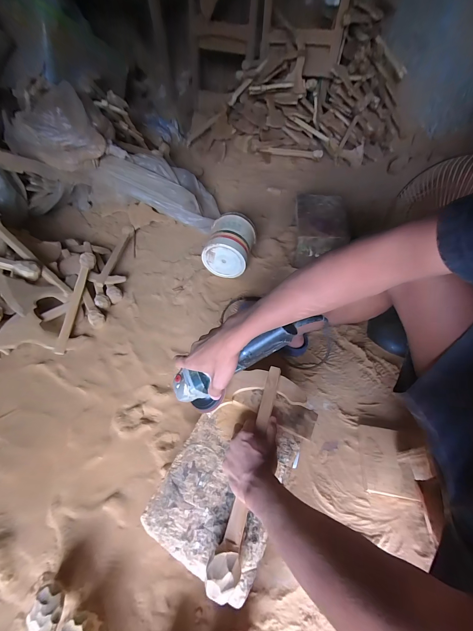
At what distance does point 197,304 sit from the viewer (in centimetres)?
95.5

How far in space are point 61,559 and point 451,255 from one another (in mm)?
845

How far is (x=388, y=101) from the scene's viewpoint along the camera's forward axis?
1517 mm

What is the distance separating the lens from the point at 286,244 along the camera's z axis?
3.861ft

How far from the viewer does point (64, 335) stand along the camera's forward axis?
82.9cm

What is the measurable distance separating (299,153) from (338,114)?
38.5cm

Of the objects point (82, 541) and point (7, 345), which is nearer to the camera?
point (82, 541)

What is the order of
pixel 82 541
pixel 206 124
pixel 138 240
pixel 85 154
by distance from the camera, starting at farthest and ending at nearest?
pixel 206 124 → pixel 138 240 → pixel 85 154 → pixel 82 541

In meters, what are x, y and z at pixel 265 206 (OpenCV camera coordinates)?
(0.165, -0.597, 1.379)

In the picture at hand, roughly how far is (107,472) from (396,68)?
2.404 metres

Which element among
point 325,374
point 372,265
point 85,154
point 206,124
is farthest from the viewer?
point 206,124

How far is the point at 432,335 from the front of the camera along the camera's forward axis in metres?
0.433

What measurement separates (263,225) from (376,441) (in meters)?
1.037

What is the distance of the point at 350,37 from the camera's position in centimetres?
130.2

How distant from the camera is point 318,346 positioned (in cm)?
83.1

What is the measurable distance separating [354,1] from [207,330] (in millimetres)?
1864

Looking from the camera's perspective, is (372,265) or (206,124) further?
(206,124)

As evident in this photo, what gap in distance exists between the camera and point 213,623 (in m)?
0.451

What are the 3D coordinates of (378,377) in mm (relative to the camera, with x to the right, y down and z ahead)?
(439, 192, 752)

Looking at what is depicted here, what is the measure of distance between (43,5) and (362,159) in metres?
1.633

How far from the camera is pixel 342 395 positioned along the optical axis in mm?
722

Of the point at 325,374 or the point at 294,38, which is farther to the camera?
the point at 294,38

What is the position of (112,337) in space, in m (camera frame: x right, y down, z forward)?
(-0.420, 0.076, 0.863)
